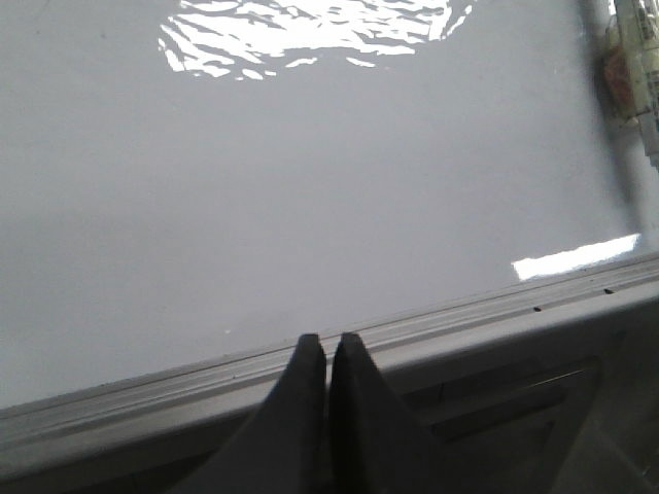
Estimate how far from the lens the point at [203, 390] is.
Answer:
16.9 cm
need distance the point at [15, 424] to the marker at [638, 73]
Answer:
25.1 cm
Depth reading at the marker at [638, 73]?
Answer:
20.1 cm
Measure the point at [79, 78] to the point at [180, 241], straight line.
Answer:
6.4 cm
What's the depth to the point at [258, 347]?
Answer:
17.4 cm
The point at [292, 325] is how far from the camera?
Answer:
17.8 cm
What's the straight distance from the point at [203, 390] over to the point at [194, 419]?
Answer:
0.9 cm
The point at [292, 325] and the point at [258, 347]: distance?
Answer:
1.4 cm
